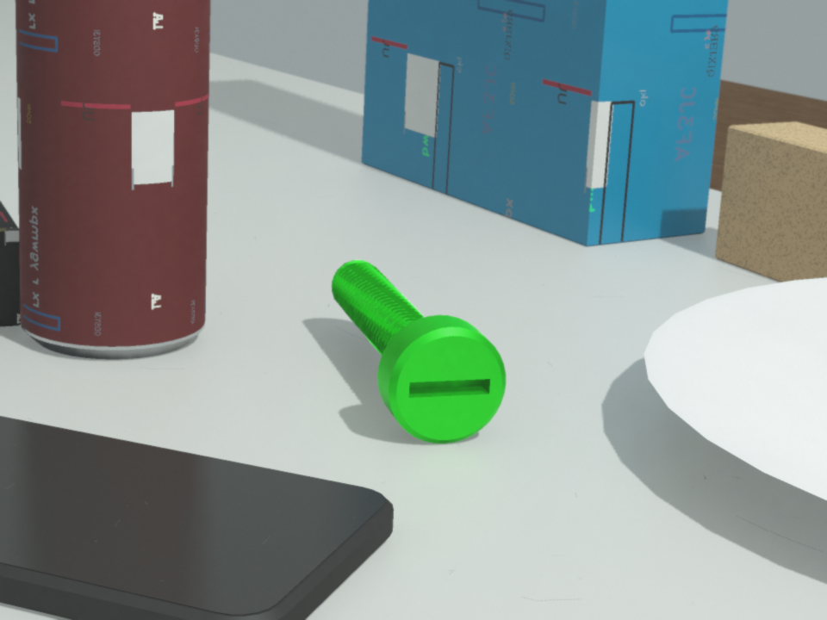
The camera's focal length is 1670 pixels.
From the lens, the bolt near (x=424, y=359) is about four hundred seven millimetres away.
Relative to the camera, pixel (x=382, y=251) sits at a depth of six hundred two millimetres.
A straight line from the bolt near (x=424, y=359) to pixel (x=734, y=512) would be eighty-two millimetres long.
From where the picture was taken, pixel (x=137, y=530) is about three hundred thirty-eight millimetres away.
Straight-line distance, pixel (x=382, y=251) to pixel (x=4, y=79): four hundred twelve millimetres.
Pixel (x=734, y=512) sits three hundred eighty-three millimetres from the camera.
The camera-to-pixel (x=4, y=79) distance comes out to nine hundred thirty-five millimetres.
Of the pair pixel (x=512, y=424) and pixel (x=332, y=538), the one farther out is pixel (x=512, y=424).
